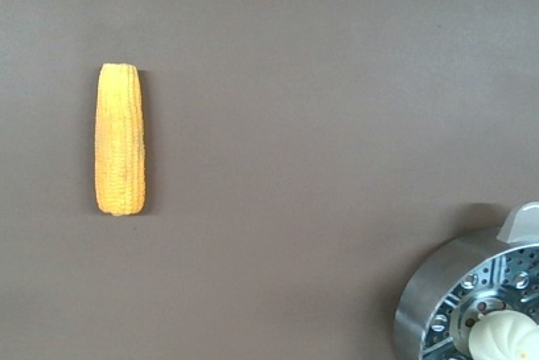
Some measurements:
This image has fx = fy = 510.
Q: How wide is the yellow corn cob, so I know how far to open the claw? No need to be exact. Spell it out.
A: Five centimetres.
